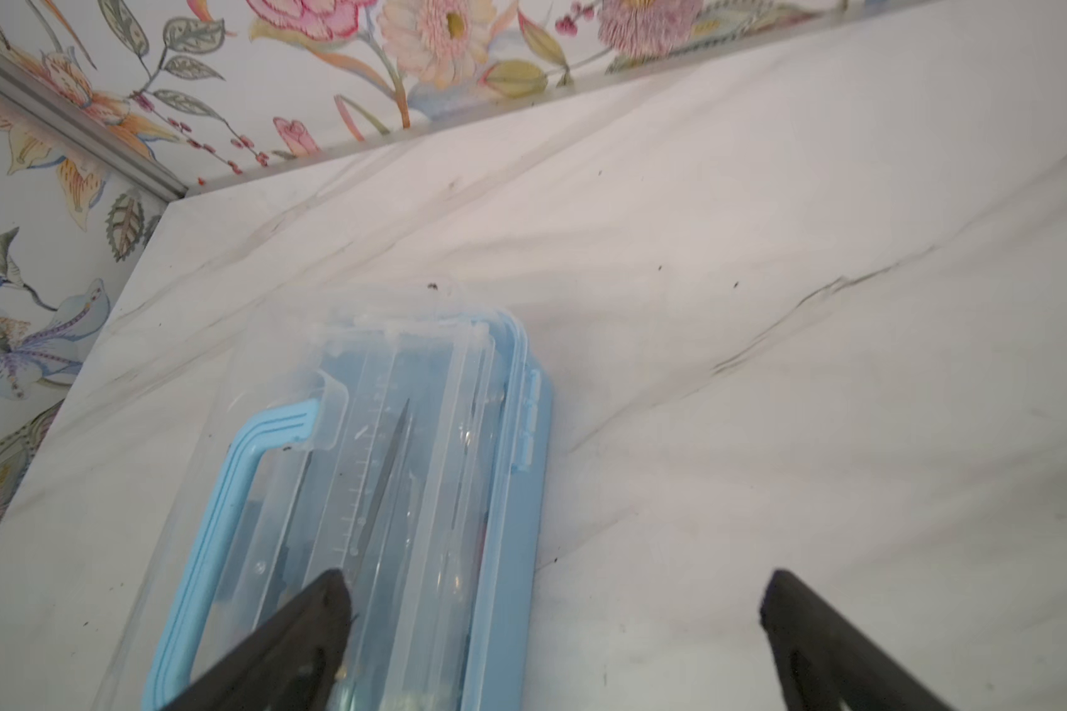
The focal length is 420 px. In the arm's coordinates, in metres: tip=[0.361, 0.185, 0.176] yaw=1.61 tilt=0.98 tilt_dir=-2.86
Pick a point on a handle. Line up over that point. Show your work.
Handle: pixel (281, 426)
Where the gripper would land: (648, 592)
Gap right in the image ~ -0.143 m
Gap up in the image ~ 0.066 m
Image right, in the arm's axes = (cos(yaw), sin(yaw)) = (cos(1.61), sin(1.61)) = (-0.039, 0.999)
Image up, in the arm's axes = (-sin(yaw), cos(yaw)) = (-0.999, -0.039)
Move = gap right * image right + gap up * image up = -0.143 * (-0.039, 0.999) + 0.066 * (-0.999, -0.039) = (-0.060, -0.145) m
New position = tip + move = (0.361, 0.185) + (-0.060, -0.145) = (0.301, 0.040) m
Length of the move = sqrt((-0.060)**2 + (-0.145)**2) = 0.157 m
Lined up before moving (within 0.02 m)? 0.157 >= 0.02, so no
